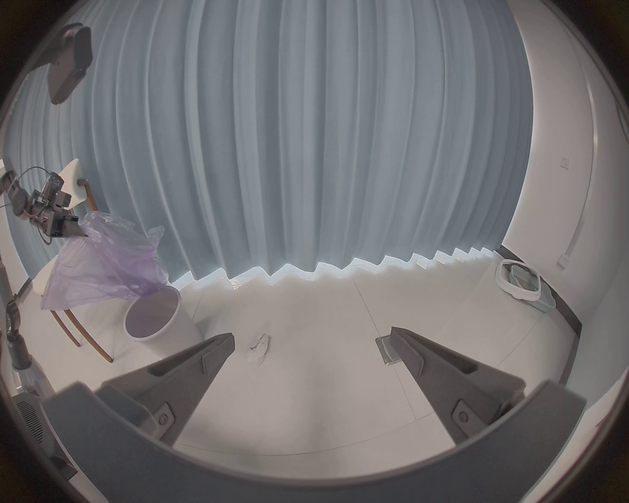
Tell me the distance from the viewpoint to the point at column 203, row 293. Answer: roughly 0.775m
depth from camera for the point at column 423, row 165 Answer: roughly 0.678m
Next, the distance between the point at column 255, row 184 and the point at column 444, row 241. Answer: roughly 1.150m
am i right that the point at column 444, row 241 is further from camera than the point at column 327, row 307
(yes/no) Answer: yes
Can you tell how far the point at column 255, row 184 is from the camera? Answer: roughly 0.623m
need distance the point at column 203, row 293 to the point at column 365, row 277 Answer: roughly 0.864m
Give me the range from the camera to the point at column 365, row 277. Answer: roughly 0.898m
